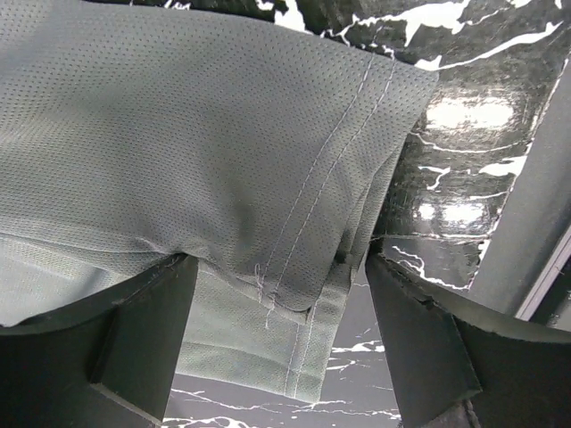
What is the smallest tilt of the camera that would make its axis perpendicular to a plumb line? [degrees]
Around 53°.

